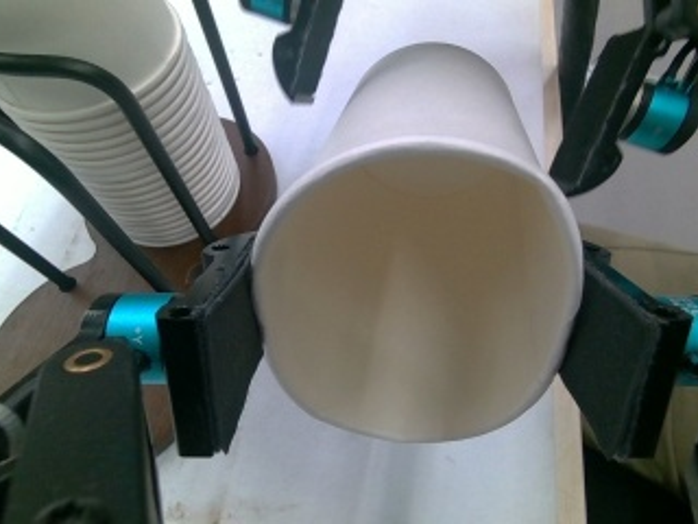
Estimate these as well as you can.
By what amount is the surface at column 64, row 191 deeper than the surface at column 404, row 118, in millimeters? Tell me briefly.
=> My estimate is 62 mm.
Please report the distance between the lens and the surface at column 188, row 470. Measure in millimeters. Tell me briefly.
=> Somewhere near 209 mm.
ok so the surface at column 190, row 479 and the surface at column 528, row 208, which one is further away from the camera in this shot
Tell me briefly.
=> My answer is the surface at column 190, row 479.
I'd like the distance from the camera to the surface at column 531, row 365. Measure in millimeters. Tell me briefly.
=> It's about 90 mm away.
